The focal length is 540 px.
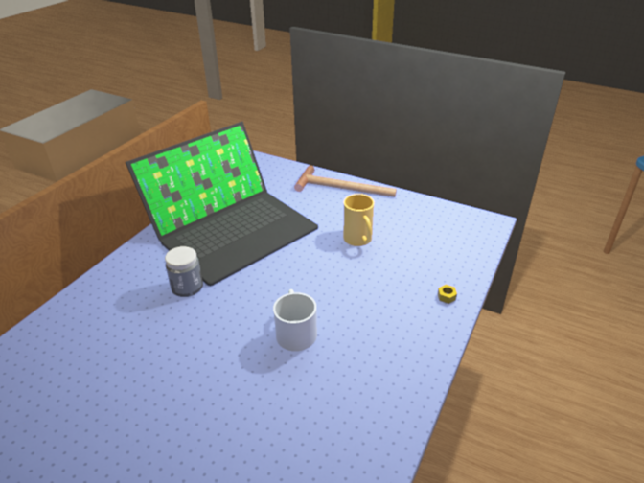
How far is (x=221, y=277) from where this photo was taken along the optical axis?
49.04 inches

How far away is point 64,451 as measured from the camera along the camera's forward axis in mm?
921

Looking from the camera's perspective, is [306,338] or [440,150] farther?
[440,150]

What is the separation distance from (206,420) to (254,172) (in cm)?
73.9

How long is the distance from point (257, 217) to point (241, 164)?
159 millimetres

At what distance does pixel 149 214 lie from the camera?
1338mm

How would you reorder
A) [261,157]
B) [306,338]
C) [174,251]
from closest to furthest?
[306,338] → [174,251] → [261,157]

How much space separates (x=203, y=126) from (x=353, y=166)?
544 millimetres

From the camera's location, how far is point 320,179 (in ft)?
5.117

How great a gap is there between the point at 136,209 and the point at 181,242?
1.089 feet

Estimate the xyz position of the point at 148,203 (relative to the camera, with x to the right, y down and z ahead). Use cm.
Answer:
(-41.9, -9.2, 133.4)

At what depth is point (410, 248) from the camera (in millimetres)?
1336

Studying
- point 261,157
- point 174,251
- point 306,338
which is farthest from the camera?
point 261,157

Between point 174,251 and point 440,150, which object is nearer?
point 174,251

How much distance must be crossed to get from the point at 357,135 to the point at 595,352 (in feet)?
3.740

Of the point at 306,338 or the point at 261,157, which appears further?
the point at 261,157

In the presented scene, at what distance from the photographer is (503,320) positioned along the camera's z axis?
2.001 meters

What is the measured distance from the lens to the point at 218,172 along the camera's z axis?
1.437m

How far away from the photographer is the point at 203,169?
1413mm

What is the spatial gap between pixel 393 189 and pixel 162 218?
618mm

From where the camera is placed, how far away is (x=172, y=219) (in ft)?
4.506

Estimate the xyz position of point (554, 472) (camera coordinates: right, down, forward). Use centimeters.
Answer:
(66.9, 66.6, 152.0)

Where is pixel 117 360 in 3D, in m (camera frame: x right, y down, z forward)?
(-0.395, 0.231, 1.072)
